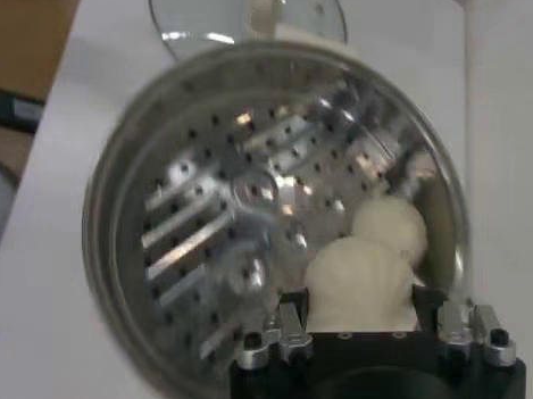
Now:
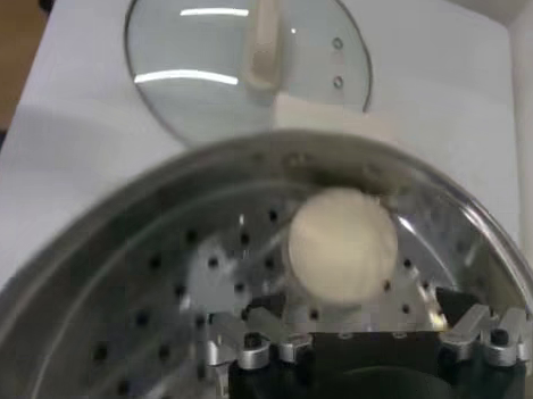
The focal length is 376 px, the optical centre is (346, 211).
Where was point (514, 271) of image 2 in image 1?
[432, 147]
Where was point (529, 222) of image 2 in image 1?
[470, 160]
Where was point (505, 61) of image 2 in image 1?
[459, 33]
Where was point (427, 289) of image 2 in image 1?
[378, 172]
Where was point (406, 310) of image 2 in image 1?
[362, 185]
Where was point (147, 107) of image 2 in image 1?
[166, 46]
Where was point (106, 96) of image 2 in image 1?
[134, 34]
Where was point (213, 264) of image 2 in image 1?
[229, 136]
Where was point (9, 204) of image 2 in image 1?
[62, 110]
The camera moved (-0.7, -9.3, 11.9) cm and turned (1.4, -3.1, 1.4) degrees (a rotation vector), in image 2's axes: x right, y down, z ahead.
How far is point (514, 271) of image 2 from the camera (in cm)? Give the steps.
Same point in image 1: (432, 147)
Lens distortion: small
Without the rotation = (432, 147) rotated by (-1.4, 3.1, -1.4) degrees = (452, 153)
Parallax in y = 153 - 271 = -118 px
Pixels from centre = 153 - 211 = -58 px
Depth = (focal length · move down - pixels from centre · move ahead) / parallax = (376 · (-9.3) - (-58) · 11.9) / (-118) = (-3496.8 - (-690.2)) / (-118) = -2806.6 / (-118) = 23.8 cm
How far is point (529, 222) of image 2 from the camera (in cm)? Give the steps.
Same point in image 1: (470, 160)
Lens distortion: small
Without the rotation = (470, 160) rotated by (-1.4, 3.1, -1.4) degrees = (491, 165)
Parallax in y = 165 - 222 = -57 px
Pixels from centre = 165 - 211 = -46 px
Depth = (focal length · move down - pixels from centre · move ahead) / parallax = (376 · (-9.3) - (-46) · 11.9) / (-57) = (-3496.8 - (-547.4)) / (-57) = -2949.4 / (-57) = 51.7 cm
